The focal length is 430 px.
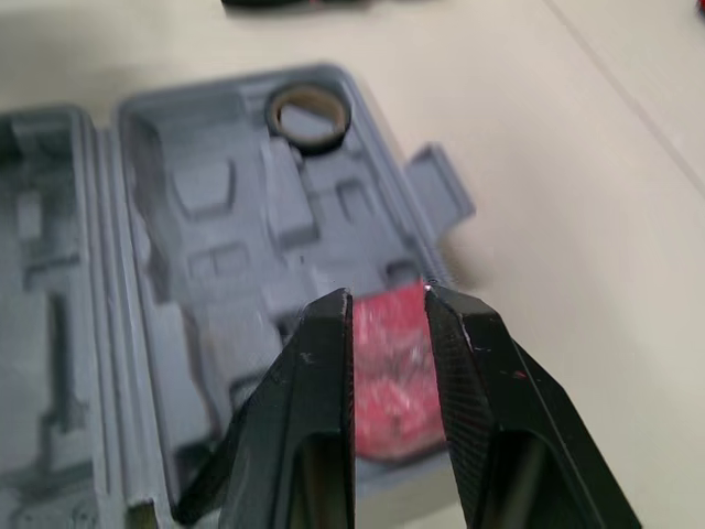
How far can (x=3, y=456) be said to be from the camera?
138 millimetres

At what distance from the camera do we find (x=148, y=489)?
0.13 meters

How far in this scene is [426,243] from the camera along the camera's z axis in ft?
0.60

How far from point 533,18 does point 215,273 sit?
28.5 cm

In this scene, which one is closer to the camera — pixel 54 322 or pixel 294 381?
pixel 294 381

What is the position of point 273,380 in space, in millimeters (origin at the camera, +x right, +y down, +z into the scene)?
(-13, 18, 67)

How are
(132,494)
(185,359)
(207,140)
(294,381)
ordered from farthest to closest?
1. (207,140)
2. (185,359)
3. (132,494)
4. (294,381)

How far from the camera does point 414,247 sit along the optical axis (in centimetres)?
18.5

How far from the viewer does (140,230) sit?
18.2 cm

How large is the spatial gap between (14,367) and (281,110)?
6.40 inches

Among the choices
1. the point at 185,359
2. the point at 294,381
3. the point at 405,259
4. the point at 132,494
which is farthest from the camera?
the point at 405,259

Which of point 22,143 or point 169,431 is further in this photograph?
point 22,143

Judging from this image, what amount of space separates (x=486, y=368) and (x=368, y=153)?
0.534 ft

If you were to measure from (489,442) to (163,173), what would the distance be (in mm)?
195

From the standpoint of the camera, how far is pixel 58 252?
6.96 inches

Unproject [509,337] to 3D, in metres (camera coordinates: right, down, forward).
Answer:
(0.026, 0.012, 0.072)

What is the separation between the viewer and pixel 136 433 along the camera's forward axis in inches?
5.52

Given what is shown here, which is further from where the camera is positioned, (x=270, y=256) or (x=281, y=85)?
(x=281, y=85)

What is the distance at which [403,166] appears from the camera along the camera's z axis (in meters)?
0.20

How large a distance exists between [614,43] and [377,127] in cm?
20.7

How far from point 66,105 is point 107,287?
100 millimetres

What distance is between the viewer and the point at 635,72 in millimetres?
284

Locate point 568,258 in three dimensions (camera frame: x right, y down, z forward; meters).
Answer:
(0.102, -0.003, 0.204)
